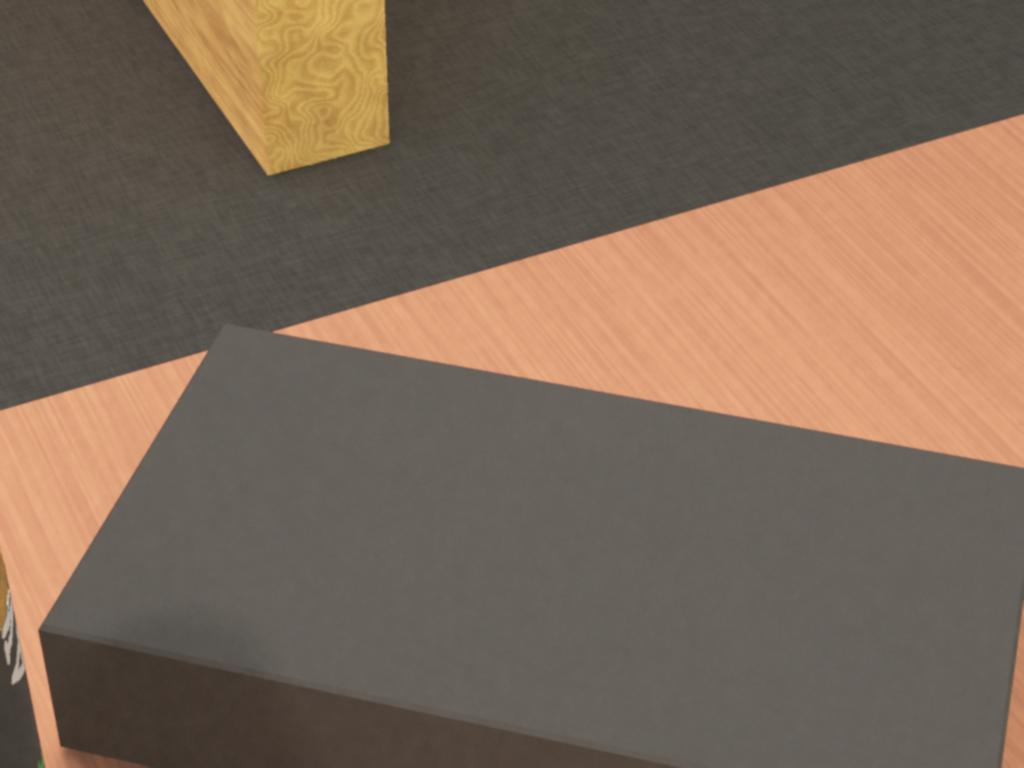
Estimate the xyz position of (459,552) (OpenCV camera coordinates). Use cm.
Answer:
(-0.9, 3.0, 38.3)

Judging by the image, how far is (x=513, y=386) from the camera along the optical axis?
41.8 cm

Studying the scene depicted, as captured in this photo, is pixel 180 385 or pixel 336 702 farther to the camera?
pixel 180 385

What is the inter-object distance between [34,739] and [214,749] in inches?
3.39

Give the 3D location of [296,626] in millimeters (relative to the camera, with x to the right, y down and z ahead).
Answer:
(-36, 41, 369)

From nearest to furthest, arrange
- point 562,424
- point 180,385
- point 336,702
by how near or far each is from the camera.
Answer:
point 336,702
point 562,424
point 180,385

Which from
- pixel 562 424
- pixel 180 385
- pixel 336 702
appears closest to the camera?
pixel 336 702

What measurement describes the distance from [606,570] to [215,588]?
6.8cm

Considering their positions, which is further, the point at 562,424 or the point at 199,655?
the point at 562,424

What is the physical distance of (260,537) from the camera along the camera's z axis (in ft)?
1.265

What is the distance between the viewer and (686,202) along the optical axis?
1.798 m

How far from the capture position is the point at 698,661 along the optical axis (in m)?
0.363

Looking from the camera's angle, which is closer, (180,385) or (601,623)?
(601,623)

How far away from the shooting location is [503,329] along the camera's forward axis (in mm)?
482

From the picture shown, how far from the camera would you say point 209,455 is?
40.2 centimetres

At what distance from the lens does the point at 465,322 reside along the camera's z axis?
1.587 ft

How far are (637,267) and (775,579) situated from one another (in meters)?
0.137

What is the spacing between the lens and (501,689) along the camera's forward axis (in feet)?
1.175

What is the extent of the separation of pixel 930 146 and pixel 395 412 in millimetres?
189

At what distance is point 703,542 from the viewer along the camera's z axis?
0.385 meters

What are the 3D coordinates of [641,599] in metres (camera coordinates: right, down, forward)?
(0.022, 0.037, 0.374)

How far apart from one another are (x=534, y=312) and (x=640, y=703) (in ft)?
0.485

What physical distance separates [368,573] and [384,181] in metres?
1.456
